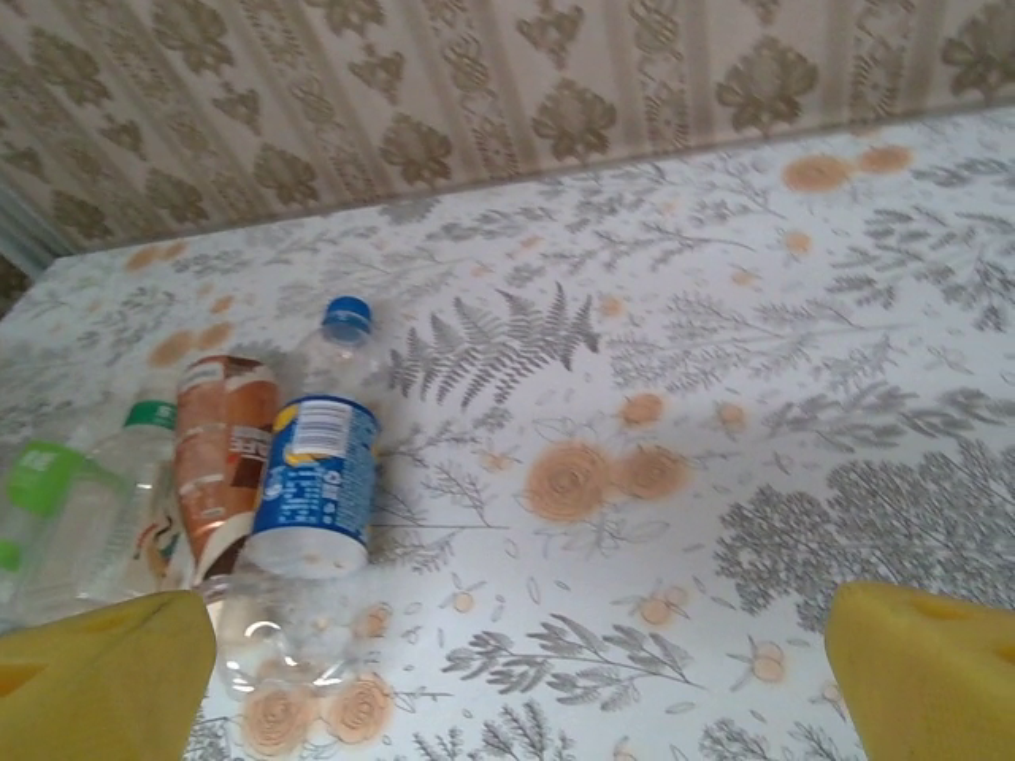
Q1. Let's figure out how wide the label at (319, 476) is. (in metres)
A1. 0.052 meters

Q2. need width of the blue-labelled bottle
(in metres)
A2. 0.050 meters

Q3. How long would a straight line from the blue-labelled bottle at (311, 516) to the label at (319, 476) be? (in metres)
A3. 0.021 meters

